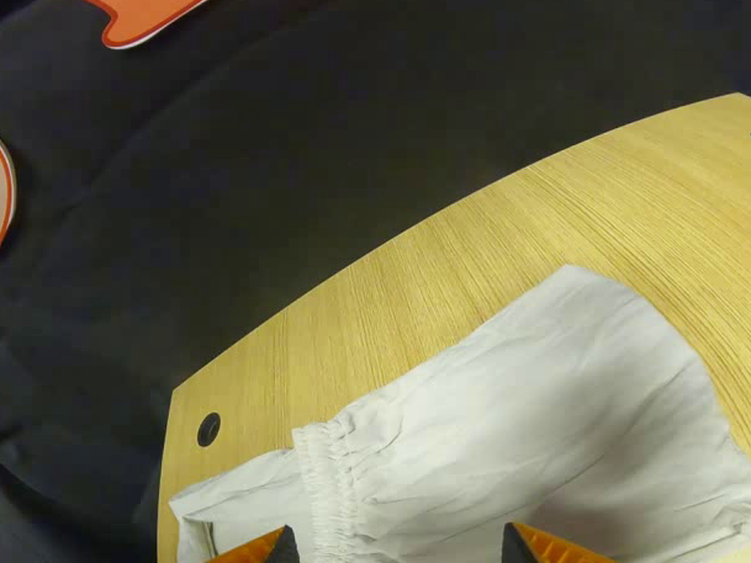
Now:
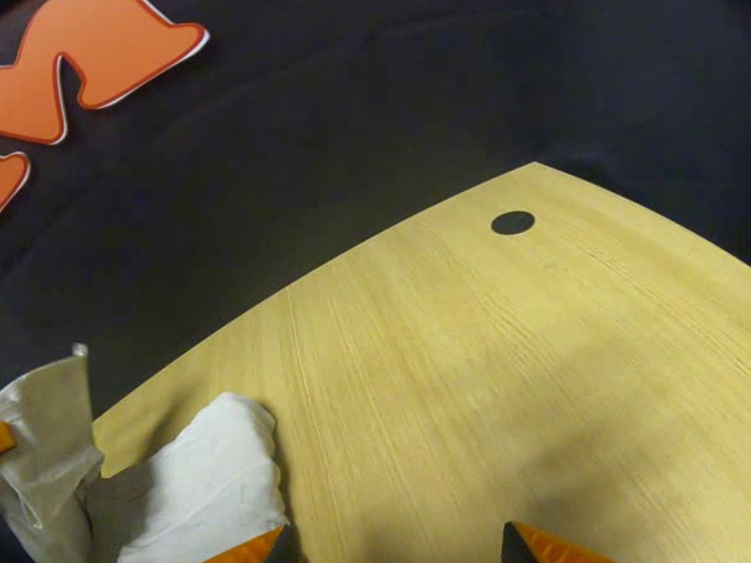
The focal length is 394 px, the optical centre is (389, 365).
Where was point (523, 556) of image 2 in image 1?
on the gripper
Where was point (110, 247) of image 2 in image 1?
[333, 88]
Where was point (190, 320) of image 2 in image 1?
[415, 203]
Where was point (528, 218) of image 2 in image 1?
out of view
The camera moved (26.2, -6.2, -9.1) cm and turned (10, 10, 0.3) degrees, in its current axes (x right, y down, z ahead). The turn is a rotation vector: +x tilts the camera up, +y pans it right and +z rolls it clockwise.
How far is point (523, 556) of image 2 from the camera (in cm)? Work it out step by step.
In image 1: it moves with the camera, so can't triangulate
Estimated depth ≈ 11.5 cm
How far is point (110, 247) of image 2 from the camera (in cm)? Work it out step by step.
In image 1: (333, 88)
Lens distortion: too large to triangulate
Estimated depth ≈ 40.0 cm
